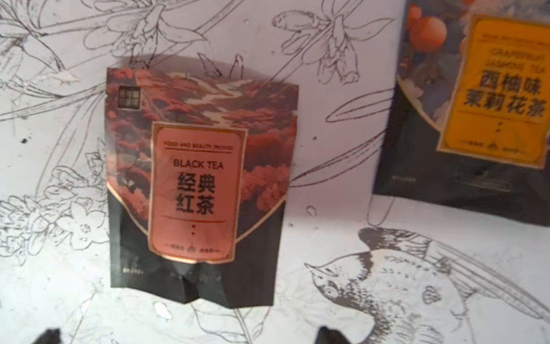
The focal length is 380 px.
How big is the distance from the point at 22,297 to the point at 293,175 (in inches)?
5.07

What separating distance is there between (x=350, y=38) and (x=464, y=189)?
0.240ft

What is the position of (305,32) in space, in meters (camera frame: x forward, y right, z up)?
(0.157, 0.011, 0.053)

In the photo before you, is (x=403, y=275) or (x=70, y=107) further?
(x=403, y=275)

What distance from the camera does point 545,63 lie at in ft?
0.56

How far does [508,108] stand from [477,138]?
15 millimetres

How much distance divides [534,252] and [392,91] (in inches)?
3.44

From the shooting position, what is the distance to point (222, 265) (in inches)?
5.70

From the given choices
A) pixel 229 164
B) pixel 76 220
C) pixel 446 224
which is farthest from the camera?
pixel 446 224

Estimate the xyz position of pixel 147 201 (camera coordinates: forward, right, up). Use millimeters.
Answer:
(132, -46, -10)

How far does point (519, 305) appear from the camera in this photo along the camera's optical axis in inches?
7.65

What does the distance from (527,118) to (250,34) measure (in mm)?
110

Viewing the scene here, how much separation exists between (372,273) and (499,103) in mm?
80

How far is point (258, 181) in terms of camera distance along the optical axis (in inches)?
5.43

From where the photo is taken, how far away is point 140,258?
142 millimetres

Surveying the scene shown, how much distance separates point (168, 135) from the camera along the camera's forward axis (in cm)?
12.6

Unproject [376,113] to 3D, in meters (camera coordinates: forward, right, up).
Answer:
(0.168, 0.039, 0.023)

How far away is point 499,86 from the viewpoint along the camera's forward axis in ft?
0.55

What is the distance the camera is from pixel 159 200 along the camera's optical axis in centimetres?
13.2

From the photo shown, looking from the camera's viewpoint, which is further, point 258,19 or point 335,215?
point 335,215

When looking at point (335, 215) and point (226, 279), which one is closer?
point (226, 279)

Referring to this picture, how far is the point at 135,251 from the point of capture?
14.1 centimetres

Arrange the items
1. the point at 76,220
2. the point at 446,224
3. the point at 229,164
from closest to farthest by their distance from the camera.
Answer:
the point at 229,164 → the point at 76,220 → the point at 446,224
